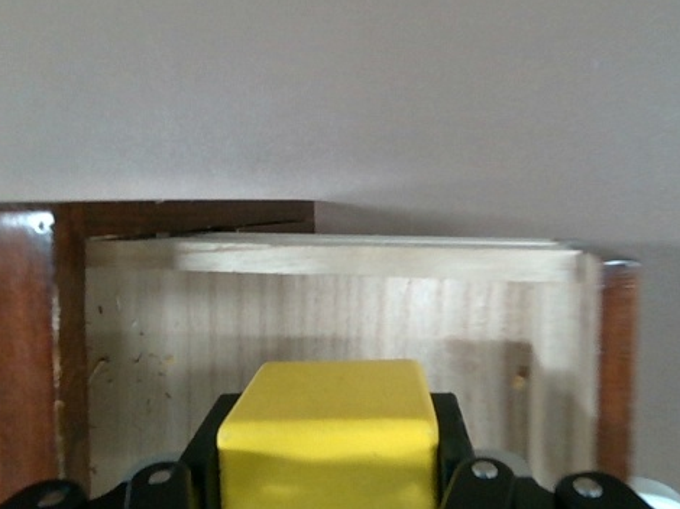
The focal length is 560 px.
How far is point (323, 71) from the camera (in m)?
0.35
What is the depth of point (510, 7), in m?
0.32
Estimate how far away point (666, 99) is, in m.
0.30
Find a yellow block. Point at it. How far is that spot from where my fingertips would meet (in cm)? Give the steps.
Where the fingertips would meet: at (337, 420), depth ≈ 16.4 cm
Yellow block: at (327, 460), depth ≈ 12.5 cm
Ahead = object depth − fingertip depth = 12.5 − 16.4 = -3.9 cm
Right of the fingertips ≈ 0.0 cm
Down from the fingertips ≈ -0.5 cm
Total distance = √(ahead² + right² + down²) = √((-3.9)² + 0.0² + (-0.5)²) = 3.9 cm
